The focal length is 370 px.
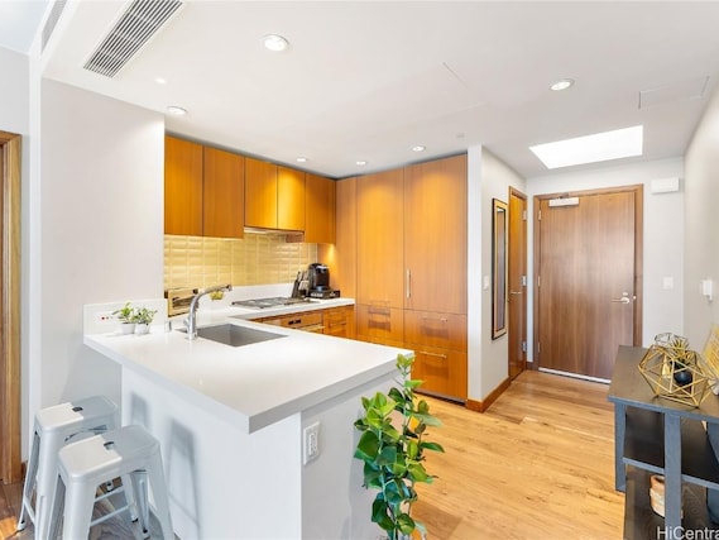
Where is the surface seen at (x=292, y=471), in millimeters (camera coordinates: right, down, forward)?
(-224, 672, 1222)

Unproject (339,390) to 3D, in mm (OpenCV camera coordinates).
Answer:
(-73, 429, 1306)

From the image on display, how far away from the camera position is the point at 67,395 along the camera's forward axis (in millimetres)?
2066

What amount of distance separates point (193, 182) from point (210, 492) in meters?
2.28

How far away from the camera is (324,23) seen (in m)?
1.53

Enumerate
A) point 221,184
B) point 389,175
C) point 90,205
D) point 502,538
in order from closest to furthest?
point 502,538, point 90,205, point 221,184, point 389,175

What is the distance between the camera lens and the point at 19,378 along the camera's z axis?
212 centimetres

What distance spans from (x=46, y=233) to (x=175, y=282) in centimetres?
123

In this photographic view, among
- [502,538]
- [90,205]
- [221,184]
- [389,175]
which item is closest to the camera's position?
[502,538]

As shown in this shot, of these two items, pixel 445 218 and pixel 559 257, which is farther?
pixel 559 257

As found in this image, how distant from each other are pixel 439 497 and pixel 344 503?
0.94 m

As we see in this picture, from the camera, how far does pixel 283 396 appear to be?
1.15 metres

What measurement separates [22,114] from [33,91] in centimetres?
15

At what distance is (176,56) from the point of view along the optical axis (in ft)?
5.83

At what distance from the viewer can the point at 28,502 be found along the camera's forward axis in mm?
1703

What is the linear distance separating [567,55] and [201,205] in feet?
8.73

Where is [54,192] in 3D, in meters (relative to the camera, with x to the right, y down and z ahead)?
(-1.69, -0.43, 2.01)

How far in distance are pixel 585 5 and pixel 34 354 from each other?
3153 millimetres

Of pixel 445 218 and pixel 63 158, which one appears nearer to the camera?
pixel 63 158

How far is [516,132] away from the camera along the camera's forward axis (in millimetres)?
2831

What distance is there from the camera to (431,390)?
3.56m

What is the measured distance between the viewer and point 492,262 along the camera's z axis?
136 inches

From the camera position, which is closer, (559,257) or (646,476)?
(646,476)
